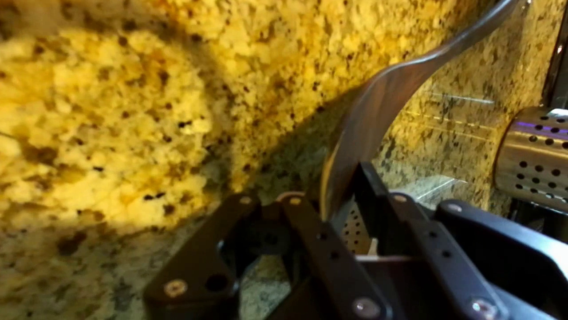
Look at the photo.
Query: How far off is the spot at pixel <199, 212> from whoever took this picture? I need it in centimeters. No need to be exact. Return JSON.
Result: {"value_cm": 16}
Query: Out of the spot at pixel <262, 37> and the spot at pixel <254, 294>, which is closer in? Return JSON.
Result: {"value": "spot at pixel <262, 37>"}
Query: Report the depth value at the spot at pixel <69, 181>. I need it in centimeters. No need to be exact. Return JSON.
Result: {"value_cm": 12}
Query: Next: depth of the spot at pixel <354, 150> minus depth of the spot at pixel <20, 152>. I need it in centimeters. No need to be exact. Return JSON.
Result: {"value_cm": 5}
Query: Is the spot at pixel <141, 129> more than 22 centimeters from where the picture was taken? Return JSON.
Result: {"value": false}
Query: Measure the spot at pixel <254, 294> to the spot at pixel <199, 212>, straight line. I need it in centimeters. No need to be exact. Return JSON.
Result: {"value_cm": 7}
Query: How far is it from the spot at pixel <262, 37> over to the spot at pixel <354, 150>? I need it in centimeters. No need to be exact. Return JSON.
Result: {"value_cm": 7}
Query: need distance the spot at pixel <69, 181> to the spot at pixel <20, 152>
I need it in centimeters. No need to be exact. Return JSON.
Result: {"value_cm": 2}
